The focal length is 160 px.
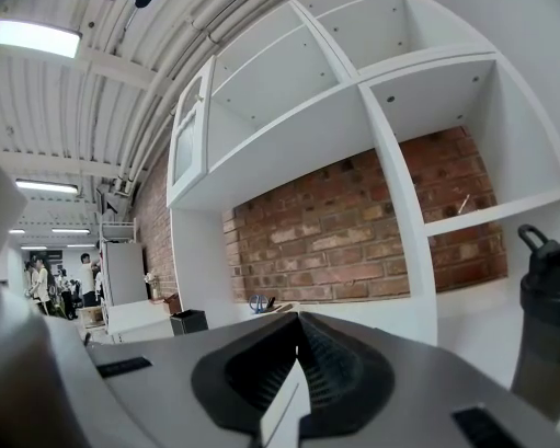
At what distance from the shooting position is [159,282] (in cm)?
161.9

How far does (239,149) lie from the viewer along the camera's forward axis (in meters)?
0.35

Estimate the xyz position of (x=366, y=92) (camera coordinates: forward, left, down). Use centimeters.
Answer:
(20.0, -12.9, -20.8)

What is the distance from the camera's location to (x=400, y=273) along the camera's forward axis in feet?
1.27

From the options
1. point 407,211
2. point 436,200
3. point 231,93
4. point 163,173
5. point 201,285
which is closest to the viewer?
point 407,211

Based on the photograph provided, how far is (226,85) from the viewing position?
454 millimetres

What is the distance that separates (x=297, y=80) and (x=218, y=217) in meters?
0.63

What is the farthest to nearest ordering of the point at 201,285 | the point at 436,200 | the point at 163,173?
the point at 163,173, the point at 201,285, the point at 436,200

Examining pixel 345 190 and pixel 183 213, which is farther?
pixel 183 213

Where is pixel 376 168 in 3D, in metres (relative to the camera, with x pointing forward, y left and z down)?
(0.445, -0.291, -0.175)

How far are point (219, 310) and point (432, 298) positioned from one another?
27.73 inches

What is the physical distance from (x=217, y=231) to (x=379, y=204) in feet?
2.13

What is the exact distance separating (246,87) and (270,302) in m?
0.73

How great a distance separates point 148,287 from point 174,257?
2.15 m

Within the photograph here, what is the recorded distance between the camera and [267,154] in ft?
1.28

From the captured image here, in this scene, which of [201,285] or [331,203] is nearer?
[331,203]

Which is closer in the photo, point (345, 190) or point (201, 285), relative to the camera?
point (345, 190)

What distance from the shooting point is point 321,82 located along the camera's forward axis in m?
0.47

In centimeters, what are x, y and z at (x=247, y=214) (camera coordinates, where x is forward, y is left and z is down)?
(76.8, 15.3, -4.6)

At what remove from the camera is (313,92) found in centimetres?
51.2

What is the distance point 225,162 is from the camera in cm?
39.2

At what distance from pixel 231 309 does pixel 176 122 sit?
866 mm

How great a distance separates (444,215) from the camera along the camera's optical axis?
0.33 m
